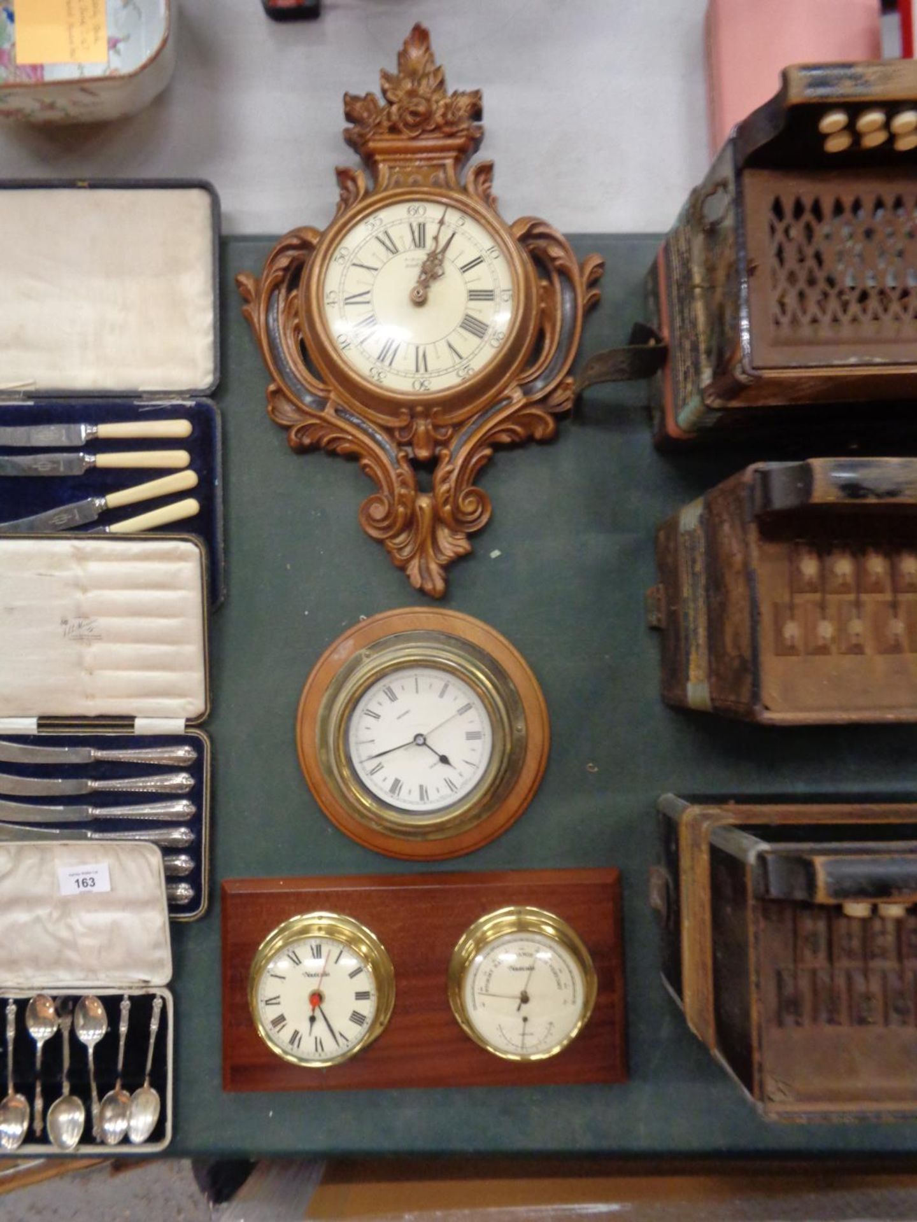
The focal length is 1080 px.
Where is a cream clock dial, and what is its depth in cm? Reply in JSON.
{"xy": [418, 296], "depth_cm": 81.5}
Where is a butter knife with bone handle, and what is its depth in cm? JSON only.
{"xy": [152, 519], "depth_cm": 82.8}
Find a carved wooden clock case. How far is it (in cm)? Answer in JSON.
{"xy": [418, 318], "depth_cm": 82.3}
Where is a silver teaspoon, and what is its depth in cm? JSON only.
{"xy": [118, 1094], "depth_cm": 83.1}
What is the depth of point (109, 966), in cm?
83.4
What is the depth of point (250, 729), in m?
0.844
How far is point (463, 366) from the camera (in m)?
0.820
